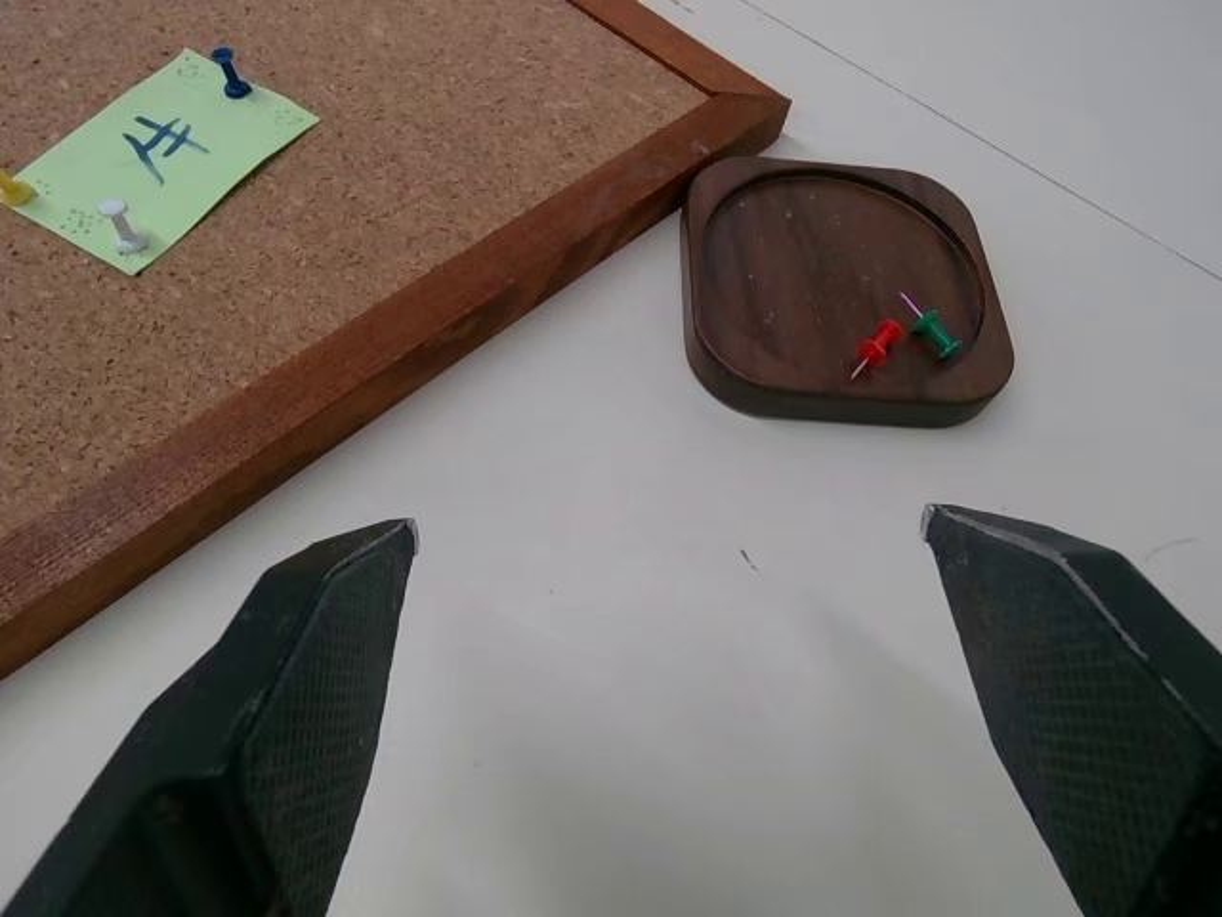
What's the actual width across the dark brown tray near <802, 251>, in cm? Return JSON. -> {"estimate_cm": 9.1}
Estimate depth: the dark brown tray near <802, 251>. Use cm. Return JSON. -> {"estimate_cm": 21.5}
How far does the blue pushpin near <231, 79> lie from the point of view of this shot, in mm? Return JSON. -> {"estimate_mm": 219}
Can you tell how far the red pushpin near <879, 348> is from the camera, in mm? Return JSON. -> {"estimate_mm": 191}
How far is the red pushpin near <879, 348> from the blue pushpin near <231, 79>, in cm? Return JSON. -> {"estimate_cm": 20.2}
